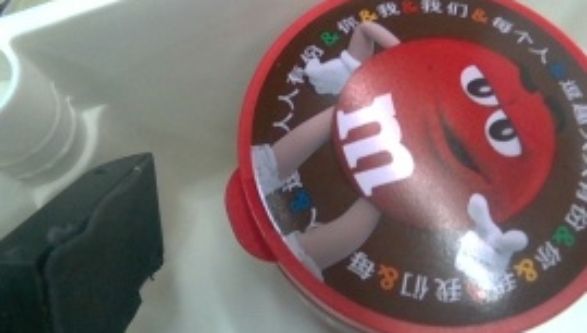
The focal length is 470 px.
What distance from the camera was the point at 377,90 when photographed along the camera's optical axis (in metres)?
0.08

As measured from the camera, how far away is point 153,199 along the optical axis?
0.295 ft

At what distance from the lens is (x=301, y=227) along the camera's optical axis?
0.235ft

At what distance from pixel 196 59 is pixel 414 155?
0.05 m

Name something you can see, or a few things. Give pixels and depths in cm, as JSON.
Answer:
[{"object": "can", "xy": [388, 247], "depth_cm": 6.9}]

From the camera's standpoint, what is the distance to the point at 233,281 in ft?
0.46

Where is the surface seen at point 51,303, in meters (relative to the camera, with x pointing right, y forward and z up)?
(-0.031, 0.063, -0.017)

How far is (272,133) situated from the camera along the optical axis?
77 mm

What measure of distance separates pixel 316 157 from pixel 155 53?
0.139 feet

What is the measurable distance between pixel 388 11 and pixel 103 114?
6.1 cm

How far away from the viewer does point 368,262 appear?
2.71 inches

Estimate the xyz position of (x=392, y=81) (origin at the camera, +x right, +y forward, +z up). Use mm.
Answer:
(16, 77, 14)

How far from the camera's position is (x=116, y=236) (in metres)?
0.08

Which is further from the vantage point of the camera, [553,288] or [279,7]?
[279,7]

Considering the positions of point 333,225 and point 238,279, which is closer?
point 333,225

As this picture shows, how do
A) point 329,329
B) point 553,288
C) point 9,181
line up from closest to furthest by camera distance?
point 553,288, point 9,181, point 329,329

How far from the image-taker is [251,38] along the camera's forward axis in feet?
0.33
